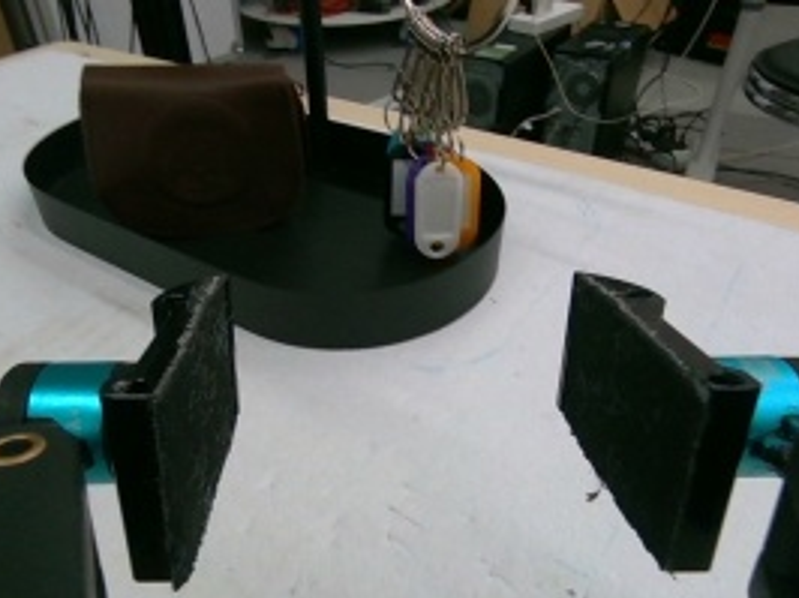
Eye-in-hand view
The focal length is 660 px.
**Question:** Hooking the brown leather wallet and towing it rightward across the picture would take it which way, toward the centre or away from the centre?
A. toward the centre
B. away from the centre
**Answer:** A. toward the centre

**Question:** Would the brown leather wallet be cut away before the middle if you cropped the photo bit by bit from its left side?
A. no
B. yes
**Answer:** B. yes

